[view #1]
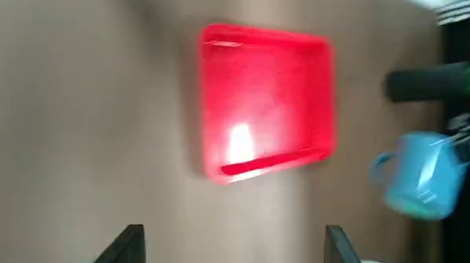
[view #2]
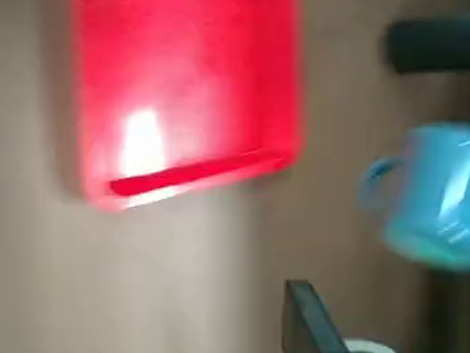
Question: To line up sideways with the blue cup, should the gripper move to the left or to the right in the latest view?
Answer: Right.

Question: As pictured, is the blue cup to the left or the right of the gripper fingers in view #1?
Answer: Right.

